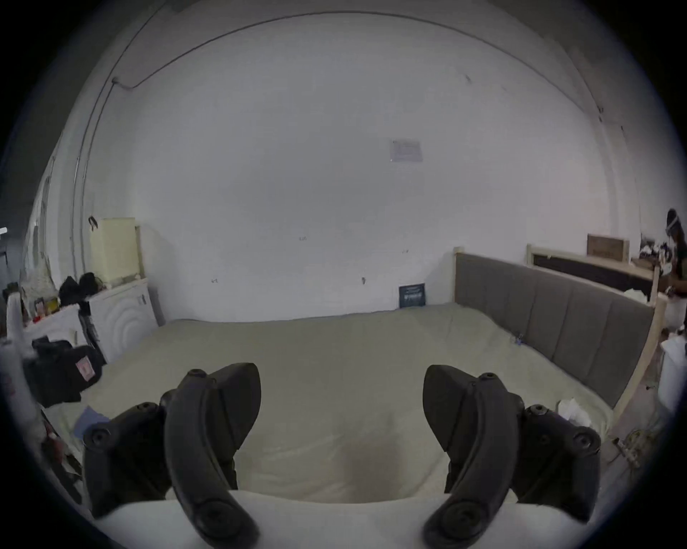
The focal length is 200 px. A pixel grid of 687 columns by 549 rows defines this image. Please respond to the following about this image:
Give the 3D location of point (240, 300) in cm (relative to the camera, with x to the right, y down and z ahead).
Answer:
(-66.5, 16.5, 120.7)

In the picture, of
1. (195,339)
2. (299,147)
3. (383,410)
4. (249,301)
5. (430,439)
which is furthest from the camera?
(249,301)

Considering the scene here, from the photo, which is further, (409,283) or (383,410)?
(409,283)

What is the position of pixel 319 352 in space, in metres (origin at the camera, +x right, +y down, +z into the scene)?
(-0.100, 0.318, 0.795)

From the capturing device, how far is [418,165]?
43.03 inches

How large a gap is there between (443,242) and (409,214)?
0.29m

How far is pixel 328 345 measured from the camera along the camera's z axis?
839 mm

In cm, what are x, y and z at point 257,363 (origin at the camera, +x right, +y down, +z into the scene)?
(-33.9, 35.0, 71.2)

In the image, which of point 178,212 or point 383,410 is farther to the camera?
point 178,212

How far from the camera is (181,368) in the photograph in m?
0.61

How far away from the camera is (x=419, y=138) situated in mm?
1055

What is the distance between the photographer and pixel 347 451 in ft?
1.13

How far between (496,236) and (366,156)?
106.4 centimetres

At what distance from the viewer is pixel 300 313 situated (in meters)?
1.23

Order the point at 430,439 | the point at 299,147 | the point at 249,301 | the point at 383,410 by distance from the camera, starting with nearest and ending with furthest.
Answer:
the point at 430,439 → the point at 383,410 → the point at 299,147 → the point at 249,301

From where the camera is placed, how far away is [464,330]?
0.77 m

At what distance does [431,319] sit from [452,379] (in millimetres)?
990

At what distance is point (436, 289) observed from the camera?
4.084 feet

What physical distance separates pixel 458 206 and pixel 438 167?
11.18 inches

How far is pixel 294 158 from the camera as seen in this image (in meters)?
1.06

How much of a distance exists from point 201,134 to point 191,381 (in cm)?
169.0

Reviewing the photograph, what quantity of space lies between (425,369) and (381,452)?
0.34m

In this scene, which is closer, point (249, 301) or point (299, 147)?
point (299, 147)
